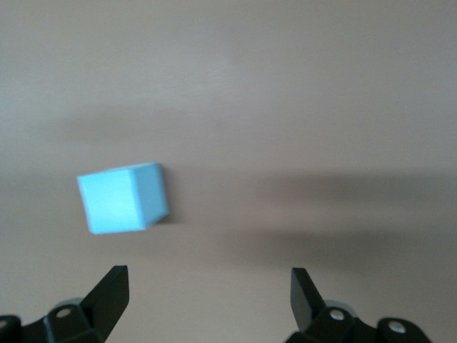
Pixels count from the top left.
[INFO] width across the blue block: 0.082 metres
